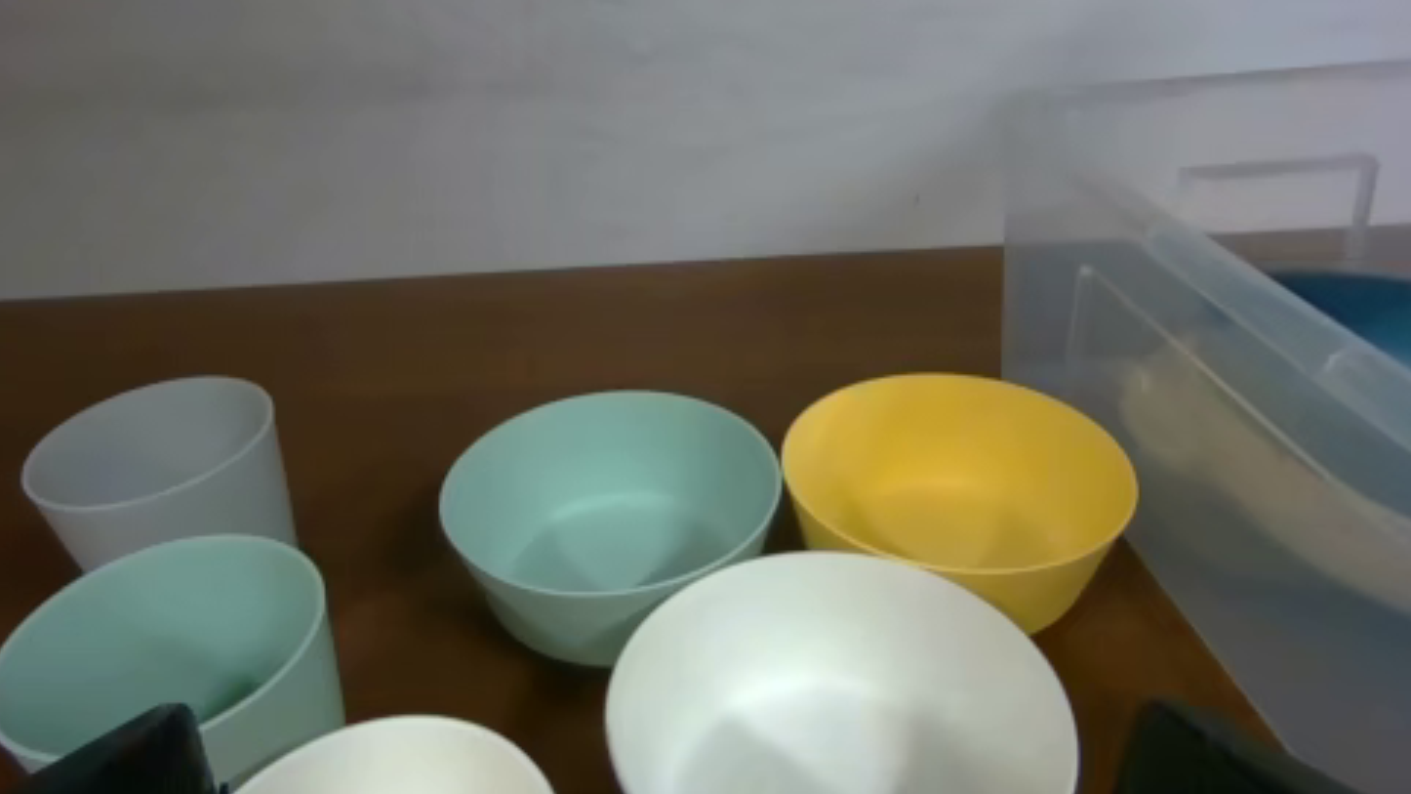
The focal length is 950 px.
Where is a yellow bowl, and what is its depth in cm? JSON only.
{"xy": [955, 476], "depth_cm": 39.0}
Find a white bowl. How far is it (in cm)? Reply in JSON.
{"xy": [844, 731], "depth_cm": 28.3}
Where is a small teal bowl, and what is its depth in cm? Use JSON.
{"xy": [610, 496], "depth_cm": 39.3}
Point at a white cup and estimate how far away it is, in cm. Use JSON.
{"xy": [150, 446], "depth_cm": 33.5}
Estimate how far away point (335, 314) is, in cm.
58.5
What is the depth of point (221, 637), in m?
0.27
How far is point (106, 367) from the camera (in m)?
0.55
